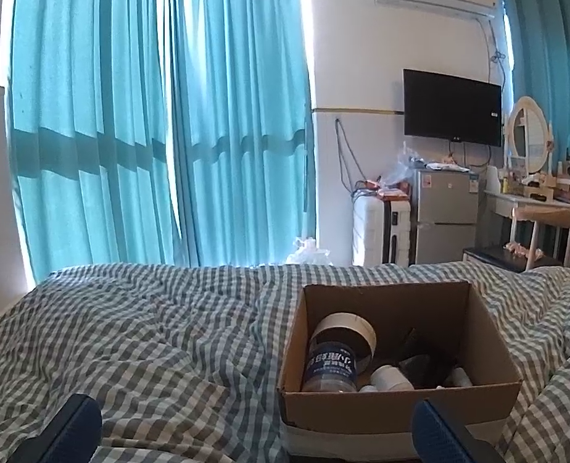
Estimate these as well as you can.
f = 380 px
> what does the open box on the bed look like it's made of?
brown cardboard
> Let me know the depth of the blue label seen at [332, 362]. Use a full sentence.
The distance between the lens and the blue label seen at [332, 362] is 15.2 inches.
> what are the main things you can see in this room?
a bed, an open box, curtains, a suitcase, a small fridge, a tv, a mirror and a chair
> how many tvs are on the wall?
there's one tv on the wall.
